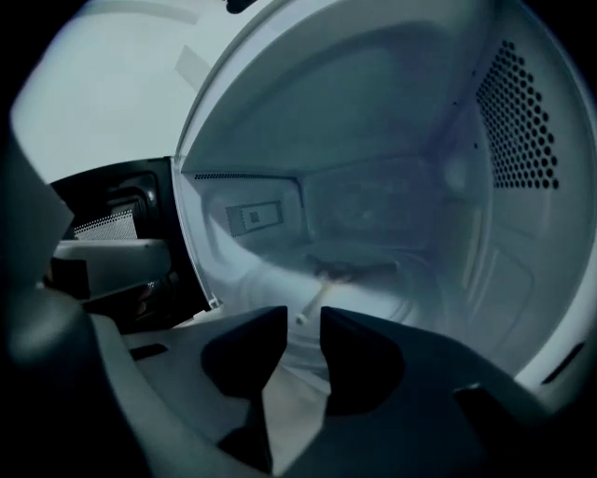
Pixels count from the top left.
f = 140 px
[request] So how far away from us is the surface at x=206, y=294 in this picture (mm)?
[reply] About 191 mm.
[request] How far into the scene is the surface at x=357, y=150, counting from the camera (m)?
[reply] Somewhere near 0.202 m.
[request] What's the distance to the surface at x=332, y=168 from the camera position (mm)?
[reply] Estimated at 276 mm.
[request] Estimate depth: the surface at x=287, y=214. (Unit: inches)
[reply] About 13.7 in from the camera.
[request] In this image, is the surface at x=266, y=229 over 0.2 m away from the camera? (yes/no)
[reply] Yes.
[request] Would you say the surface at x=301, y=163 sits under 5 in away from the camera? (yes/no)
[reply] No.
